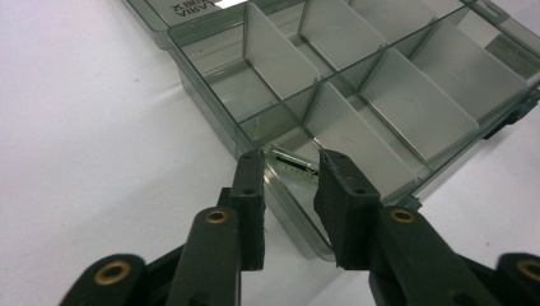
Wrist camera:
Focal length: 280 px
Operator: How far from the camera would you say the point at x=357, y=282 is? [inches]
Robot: I'd say 5.3in.
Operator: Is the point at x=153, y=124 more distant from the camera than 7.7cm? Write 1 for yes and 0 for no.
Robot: 1
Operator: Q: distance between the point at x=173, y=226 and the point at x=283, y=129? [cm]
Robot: Best guess: 7.6cm.
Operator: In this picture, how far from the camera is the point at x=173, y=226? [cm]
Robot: The camera is 13.6cm from the point at x=173, y=226.
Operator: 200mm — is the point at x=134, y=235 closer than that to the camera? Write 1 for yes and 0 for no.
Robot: 1
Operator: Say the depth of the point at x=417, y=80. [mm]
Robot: Close to 146mm.
